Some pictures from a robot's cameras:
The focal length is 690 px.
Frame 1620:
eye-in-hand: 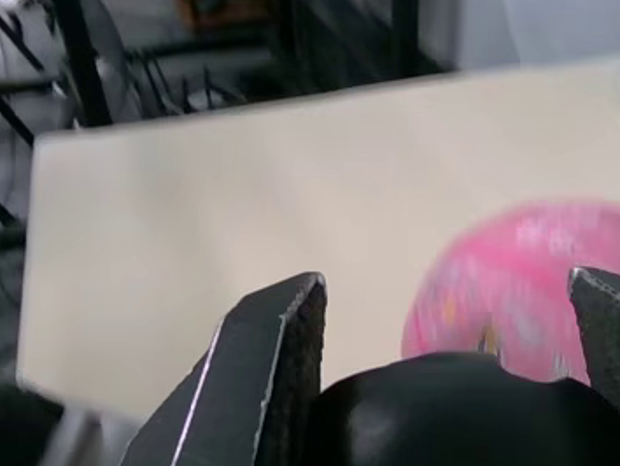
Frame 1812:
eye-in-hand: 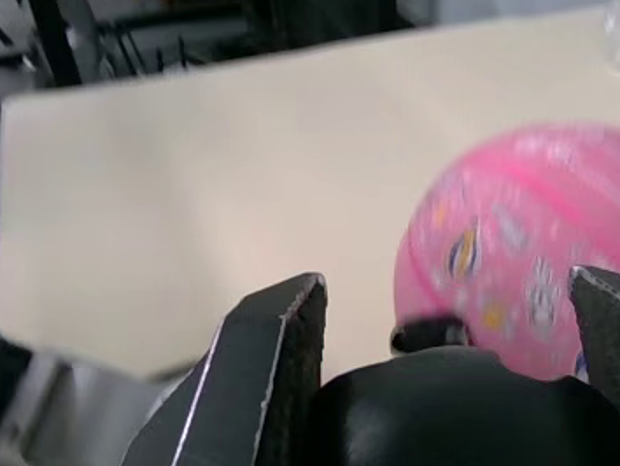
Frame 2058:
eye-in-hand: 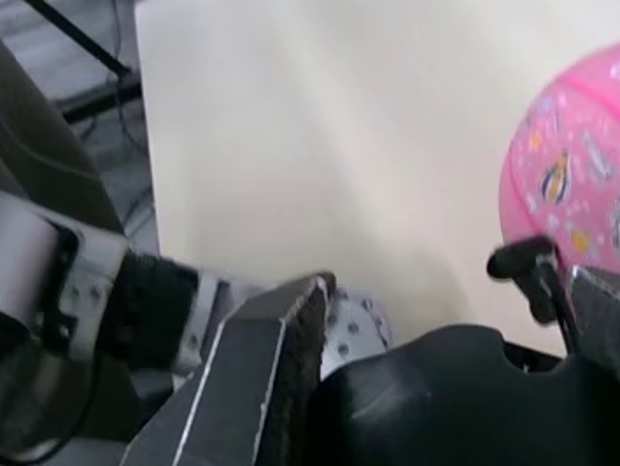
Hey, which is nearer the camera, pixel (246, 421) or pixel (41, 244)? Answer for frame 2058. Going with pixel (246, 421).
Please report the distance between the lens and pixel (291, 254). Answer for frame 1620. The depth is 58.6 centimeters.
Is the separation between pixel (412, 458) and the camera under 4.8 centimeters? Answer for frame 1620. No.
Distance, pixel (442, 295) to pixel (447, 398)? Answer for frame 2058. That's roughly 39.1 centimeters.
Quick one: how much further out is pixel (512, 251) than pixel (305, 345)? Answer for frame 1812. Estimated 19.3 centimeters.
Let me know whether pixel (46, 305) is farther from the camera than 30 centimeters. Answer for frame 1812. Yes.
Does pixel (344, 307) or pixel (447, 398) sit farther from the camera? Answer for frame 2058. Pixel (344, 307), it's more distant.
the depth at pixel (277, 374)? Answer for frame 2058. Looks like 7.4 centimeters.
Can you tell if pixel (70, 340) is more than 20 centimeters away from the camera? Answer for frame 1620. Yes.
